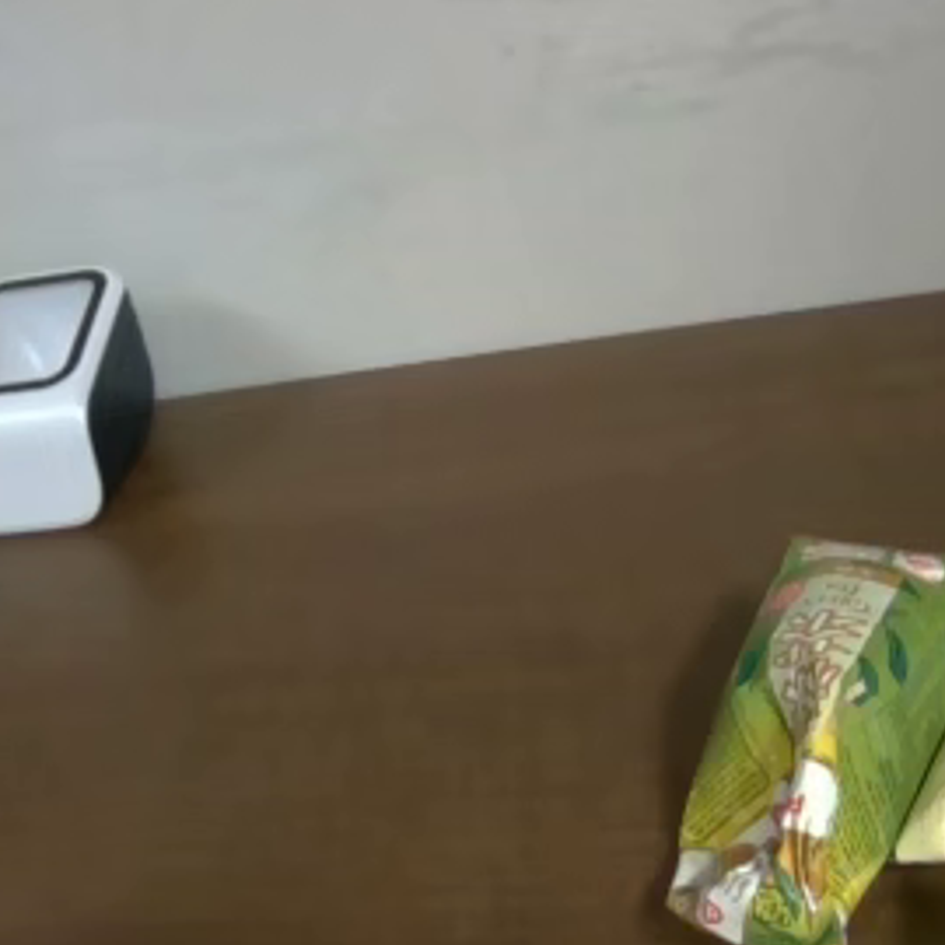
To pick up the green packet at (876, 617), how wide is it across in metres?
A grasp on the green packet at (876, 617) requires a jaw opening of about 0.052 metres.
How far away does the green packet at (876, 617) sit from the point where this was shot in metres?
From the lens, the green packet at (876, 617) is about 0.299 metres away.
